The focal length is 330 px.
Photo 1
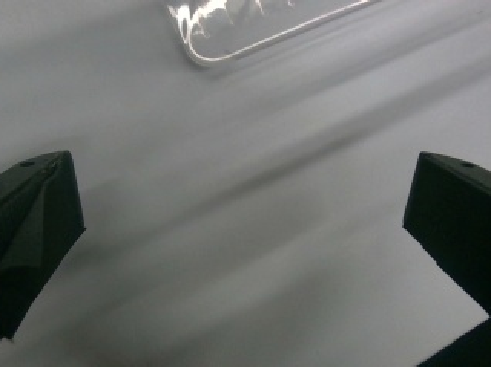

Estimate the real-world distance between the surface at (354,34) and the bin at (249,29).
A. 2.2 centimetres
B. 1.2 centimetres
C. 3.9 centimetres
C.
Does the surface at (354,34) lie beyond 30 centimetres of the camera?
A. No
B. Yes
A.
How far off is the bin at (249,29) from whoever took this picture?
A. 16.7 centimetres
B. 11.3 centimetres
B.
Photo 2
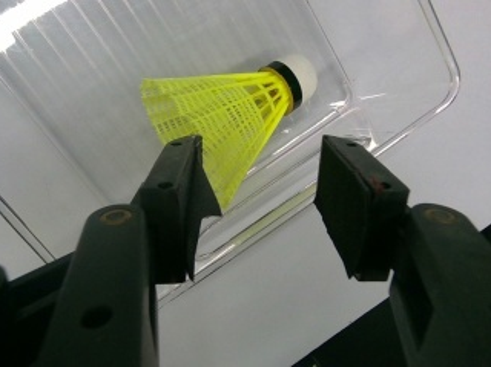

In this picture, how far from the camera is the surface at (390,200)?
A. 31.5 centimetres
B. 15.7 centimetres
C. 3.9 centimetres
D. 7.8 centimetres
D.
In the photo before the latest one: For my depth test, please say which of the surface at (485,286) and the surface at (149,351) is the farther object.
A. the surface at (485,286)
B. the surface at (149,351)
B.
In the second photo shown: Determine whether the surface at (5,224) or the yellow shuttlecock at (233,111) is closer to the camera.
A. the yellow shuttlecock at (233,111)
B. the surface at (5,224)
A.
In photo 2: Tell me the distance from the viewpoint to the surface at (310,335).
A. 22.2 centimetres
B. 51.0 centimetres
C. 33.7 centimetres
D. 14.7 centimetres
A.
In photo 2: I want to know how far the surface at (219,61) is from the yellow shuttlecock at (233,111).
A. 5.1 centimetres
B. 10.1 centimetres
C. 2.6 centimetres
A.
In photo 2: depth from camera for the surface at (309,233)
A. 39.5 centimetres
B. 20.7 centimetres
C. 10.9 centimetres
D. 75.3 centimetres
B.
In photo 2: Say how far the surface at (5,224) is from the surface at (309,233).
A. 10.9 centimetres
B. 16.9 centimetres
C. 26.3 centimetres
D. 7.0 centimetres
B.
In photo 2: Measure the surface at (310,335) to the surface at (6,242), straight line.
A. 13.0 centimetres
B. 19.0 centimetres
B.
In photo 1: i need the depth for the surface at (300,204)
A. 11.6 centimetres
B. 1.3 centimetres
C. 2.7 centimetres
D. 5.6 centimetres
A.
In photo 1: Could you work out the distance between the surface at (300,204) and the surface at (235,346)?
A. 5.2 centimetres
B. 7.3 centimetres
A.
